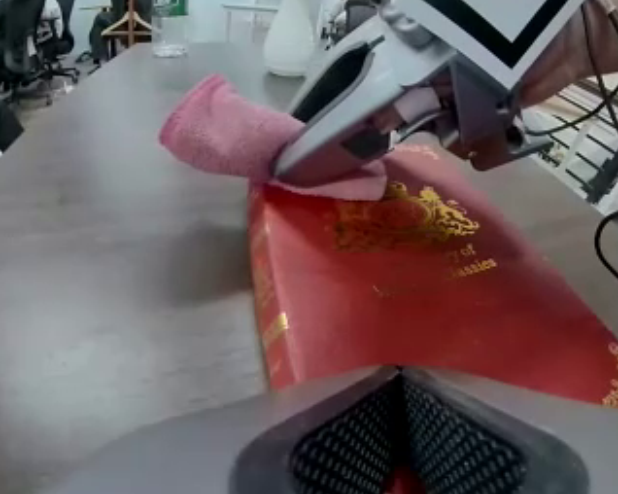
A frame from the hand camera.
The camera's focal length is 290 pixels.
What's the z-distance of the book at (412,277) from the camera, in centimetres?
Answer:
14.8
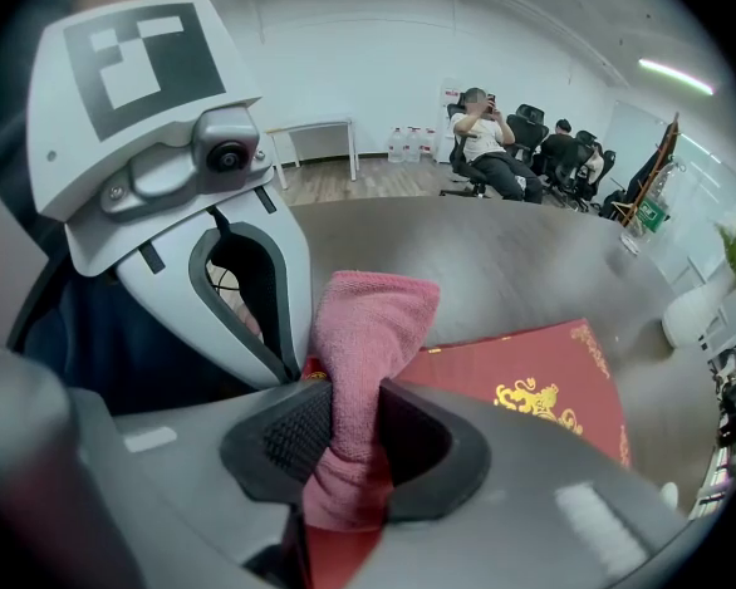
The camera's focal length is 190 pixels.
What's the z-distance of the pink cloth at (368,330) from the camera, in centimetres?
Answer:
10.8
